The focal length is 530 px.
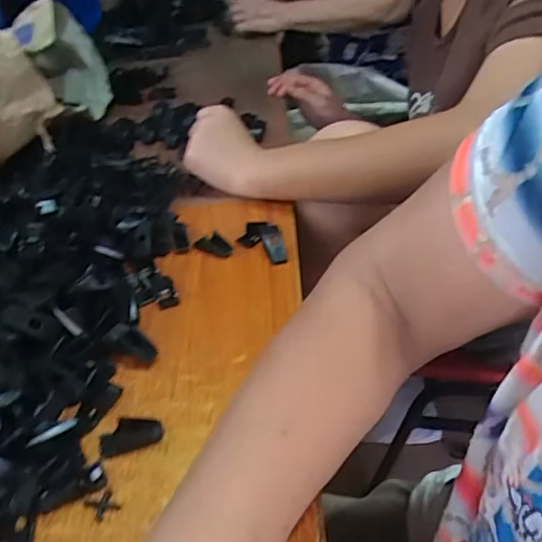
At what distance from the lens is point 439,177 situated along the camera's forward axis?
0.959 feet

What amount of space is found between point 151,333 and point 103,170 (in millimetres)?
264

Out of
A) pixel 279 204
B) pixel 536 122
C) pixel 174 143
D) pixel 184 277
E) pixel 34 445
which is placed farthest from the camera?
pixel 174 143

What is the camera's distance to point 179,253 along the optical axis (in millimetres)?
510

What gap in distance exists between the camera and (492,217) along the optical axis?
23.4 cm

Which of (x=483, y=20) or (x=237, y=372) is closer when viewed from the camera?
(x=237, y=372)

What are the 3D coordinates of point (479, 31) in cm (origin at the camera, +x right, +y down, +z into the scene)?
(22.0, -25.3, 60.1)

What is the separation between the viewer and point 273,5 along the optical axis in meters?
1.290

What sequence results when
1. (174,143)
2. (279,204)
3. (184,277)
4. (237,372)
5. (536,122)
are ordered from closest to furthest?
(536,122) → (237,372) → (184,277) → (279,204) → (174,143)

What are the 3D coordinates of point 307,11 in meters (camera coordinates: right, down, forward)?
(0.076, -0.570, 1.219)

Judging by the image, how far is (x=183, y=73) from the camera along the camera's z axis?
1.082 meters

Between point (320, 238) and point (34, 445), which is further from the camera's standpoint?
point (320, 238)

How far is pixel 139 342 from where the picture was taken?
0.400m

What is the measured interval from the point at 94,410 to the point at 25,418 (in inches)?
1.85

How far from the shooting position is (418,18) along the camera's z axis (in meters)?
0.962

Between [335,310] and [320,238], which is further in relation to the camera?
[320,238]

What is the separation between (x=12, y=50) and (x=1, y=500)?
1.569 ft

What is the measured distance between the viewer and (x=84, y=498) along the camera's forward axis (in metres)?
0.304

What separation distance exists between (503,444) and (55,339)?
12.09 inches

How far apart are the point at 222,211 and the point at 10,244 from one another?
0.227 m

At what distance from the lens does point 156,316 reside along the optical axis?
44.1 centimetres

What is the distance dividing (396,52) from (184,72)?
550mm

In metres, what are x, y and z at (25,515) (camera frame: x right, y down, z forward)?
(-0.145, 0.144, 0.296)
